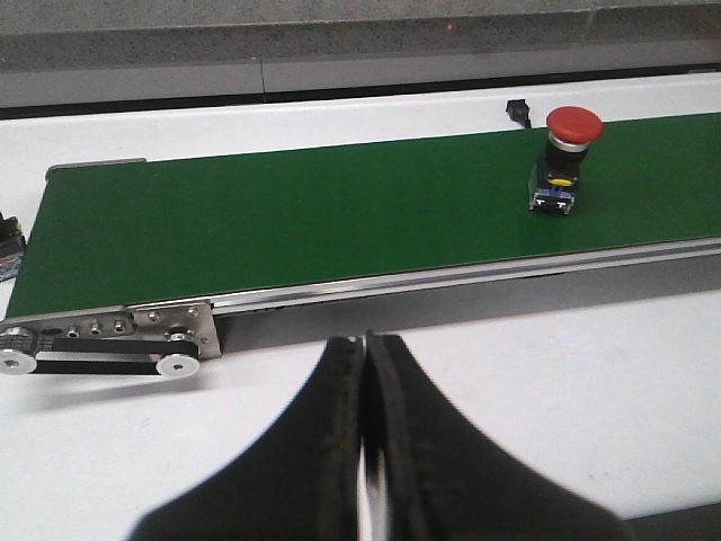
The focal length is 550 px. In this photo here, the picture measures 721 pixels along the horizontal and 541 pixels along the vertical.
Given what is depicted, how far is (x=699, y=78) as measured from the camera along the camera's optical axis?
0.70 meters

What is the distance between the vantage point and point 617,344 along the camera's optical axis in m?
0.43

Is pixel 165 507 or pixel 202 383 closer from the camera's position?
pixel 165 507

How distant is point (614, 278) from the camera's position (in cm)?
47.3

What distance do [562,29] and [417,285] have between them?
40.1cm

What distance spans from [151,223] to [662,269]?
0.42 meters

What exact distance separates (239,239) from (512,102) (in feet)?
1.25

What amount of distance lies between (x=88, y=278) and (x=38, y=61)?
0.32m

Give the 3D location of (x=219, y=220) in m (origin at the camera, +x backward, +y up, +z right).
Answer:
(-0.416, 0.019, -0.107)

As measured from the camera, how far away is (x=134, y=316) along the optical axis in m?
0.36

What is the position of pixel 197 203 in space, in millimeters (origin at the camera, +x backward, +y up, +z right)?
(-428, 33, -126)

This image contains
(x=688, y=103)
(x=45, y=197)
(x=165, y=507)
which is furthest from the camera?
(x=688, y=103)

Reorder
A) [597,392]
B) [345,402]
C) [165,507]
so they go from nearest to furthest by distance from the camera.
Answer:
1. [165,507]
2. [345,402]
3. [597,392]

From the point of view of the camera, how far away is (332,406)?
0.280 feet

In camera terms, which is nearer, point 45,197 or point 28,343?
point 28,343

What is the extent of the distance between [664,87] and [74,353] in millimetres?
695

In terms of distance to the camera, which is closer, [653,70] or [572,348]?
[572,348]

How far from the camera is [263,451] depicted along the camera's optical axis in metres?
0.07

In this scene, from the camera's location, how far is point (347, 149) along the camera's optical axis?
1.561 ft

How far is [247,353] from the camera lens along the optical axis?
1.368 feet

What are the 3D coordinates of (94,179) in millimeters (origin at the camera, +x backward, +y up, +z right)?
(-444, 52, -213)

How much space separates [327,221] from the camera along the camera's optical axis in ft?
1.37

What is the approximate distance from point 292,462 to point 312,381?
1.08 inches
